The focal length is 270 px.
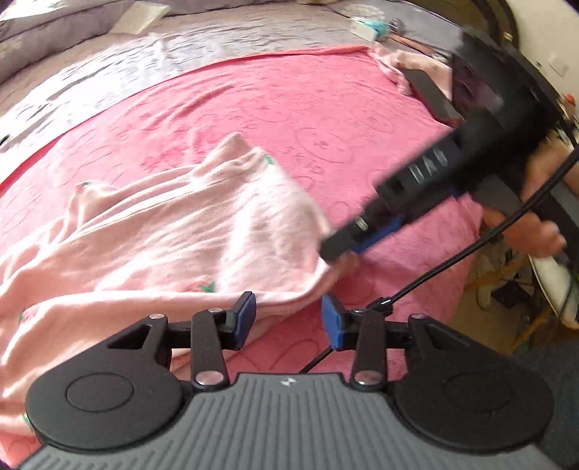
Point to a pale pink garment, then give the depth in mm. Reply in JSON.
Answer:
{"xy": [174, 239], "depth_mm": 184}

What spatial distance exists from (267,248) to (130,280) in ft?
0.328

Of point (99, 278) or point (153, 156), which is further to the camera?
point (153, 156)

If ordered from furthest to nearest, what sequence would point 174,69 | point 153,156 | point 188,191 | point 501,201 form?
point 174,69 > point 153,156 > point 188,191 > point 501,201

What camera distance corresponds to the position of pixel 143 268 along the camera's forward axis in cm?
16.7

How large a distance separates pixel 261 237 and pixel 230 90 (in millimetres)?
285

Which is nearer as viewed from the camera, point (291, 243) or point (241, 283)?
point (241, 283)

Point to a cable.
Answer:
(452, 260)

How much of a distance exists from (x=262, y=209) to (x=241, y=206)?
0.017 metres

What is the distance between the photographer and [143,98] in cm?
31.8

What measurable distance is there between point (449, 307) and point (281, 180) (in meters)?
0.200

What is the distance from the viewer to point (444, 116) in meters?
0.432

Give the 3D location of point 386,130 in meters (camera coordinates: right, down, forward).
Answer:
(0.144, -0.156, 0.366)

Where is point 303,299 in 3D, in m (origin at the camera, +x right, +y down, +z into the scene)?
(0.008, 0.040, 0.164)

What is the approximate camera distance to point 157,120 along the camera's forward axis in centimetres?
29.5

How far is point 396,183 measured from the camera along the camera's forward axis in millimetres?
129

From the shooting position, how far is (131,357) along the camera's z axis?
0.199 ft

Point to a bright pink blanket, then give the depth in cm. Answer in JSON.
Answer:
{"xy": [326, 109], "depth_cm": 36.7}

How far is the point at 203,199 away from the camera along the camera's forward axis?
0.203 meters

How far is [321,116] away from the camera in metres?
0.353
